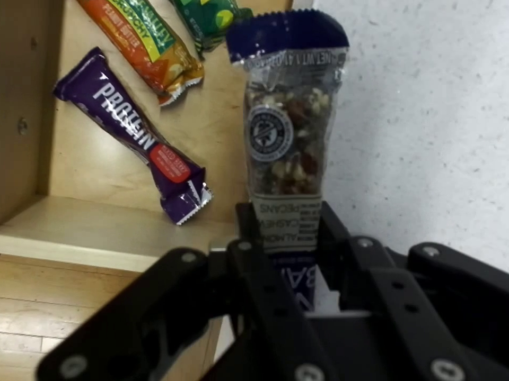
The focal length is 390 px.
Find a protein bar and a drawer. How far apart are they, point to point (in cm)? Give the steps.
Protein bar: pixel (131, 130), depth ≈ 29.7 cm
Drawer: pixel (91, 170), depth ≈ 33.2 cm
Offset in the image plane ≈ 5.1 cm
Depth offset = 33.2 − 29.7 = 3.5 cm
Total distance = √(offset in the image plane² + depth offset²) = √(5.1² + 3.5²) = 6.2 cm
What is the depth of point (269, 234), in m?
0.15
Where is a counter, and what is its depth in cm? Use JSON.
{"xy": [426, 132], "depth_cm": 18.6}
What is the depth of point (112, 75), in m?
0.30
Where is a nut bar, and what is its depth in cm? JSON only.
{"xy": [289, 132], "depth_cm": 13.0}
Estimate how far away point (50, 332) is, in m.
1.17
